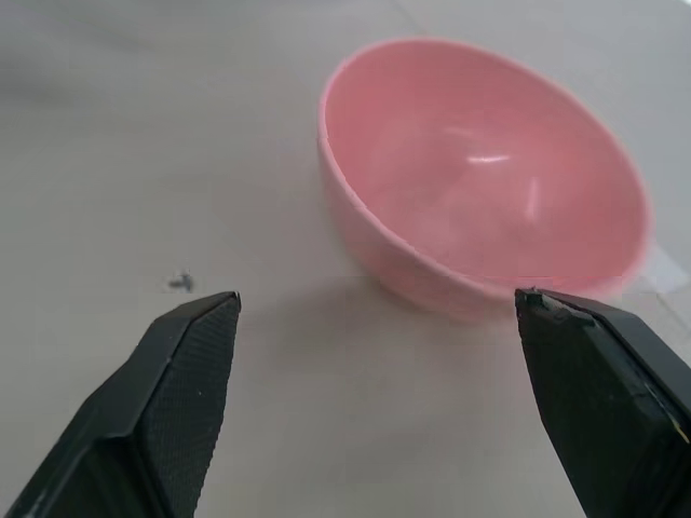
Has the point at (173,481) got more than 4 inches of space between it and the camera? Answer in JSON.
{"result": false}

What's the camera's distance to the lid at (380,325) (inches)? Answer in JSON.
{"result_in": null}

